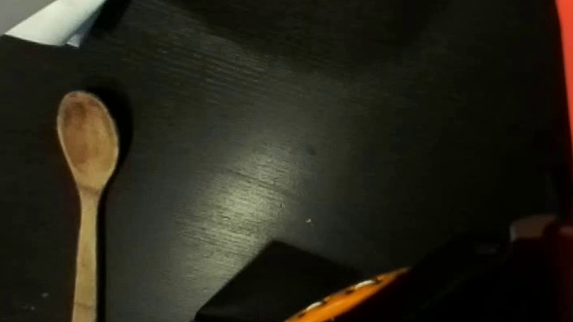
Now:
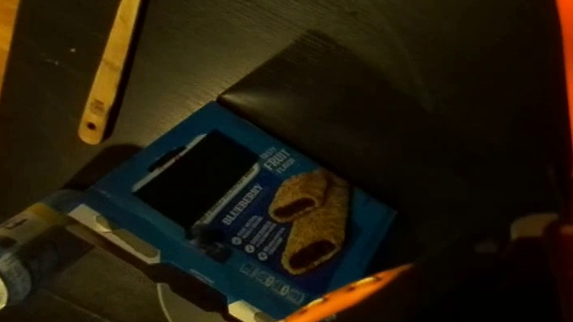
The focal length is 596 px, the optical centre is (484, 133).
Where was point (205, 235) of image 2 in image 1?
out of view
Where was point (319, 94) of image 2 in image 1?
[295, 297]
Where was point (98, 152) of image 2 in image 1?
out of view
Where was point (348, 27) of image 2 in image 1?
[308, 234]
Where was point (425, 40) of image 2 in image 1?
[389, 234]
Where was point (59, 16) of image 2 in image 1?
[23, 269]
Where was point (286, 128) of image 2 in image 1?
out of view
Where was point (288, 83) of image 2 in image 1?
[262, 292]
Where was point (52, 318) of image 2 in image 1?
out of view
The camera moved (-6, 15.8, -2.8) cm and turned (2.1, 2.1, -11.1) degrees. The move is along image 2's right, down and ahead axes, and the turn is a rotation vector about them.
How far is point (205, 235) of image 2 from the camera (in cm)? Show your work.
Match in image 1: out of view, so can't triangulate
Depth by eye ≈ 43.6 cm
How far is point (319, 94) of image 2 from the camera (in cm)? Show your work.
Match in image 1: (295, 297)
Lens distortion: small
Corrected for the turn = (295, 297) rotated by (-2.1, -2.1, 11.1) degrees = (238, 280)
Shift in y = 280 - 94 = 186 px
Pixels from centre = 280 - 133 = 147 px
Depth = (focal length * move down - pixels from centre * move ahead) / shift = (596 * 15.8 - 147 * (-2.8)) / 186 = (9416.8 - (-411.6)) / 186 = 9828.4 / 186 = 52.8 cm
